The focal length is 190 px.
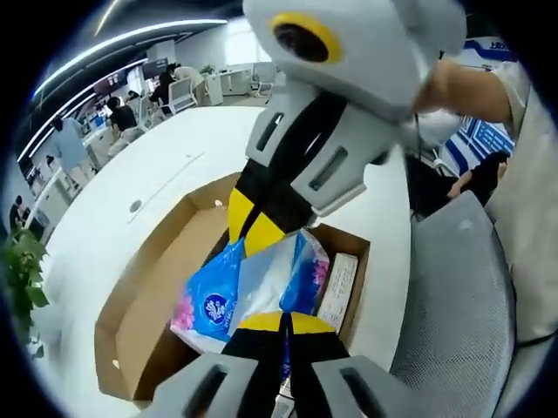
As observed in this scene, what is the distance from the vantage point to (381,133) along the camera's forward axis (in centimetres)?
7.2

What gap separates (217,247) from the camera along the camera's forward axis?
0.18m

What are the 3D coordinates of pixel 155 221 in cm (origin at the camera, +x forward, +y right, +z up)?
(31.3, -27.5, 1.1)

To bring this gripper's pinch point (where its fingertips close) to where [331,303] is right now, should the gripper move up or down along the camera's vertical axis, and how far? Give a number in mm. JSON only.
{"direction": "down", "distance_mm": 29}

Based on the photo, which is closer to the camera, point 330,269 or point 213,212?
point 330,269

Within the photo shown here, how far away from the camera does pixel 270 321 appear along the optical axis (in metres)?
0.09

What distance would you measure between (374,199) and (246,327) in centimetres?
36.2

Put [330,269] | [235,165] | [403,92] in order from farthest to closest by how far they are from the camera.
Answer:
[235,165] > [330,269] > [403,92]

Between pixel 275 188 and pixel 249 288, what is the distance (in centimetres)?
7.2

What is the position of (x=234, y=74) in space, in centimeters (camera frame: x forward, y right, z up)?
(299.1, -119.9, 348.7)

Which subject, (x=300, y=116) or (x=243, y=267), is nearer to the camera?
(x=300, y=116)

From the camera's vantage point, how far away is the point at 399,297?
233 mm

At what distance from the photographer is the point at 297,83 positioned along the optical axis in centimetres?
8.1

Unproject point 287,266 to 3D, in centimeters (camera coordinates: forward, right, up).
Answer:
(13.1, 0.0, -2.9)

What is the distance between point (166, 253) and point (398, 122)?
325mm

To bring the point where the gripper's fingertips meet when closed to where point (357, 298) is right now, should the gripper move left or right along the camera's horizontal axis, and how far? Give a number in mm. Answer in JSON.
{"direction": "right", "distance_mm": 70}

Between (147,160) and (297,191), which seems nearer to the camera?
(297,191)

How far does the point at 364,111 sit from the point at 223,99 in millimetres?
4558

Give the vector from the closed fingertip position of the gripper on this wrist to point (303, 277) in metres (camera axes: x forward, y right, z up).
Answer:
(0.005, 0.014, 0.014)

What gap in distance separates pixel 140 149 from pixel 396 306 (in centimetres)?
95.7

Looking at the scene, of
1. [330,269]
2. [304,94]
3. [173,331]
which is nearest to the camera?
[304,94]

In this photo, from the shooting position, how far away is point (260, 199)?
10.9 cm

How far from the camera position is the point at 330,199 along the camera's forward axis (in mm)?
91

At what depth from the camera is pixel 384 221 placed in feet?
1.06

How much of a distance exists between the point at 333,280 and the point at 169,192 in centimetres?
39.6

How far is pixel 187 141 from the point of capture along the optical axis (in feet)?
1.73

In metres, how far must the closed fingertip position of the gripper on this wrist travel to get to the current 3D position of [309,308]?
0.02
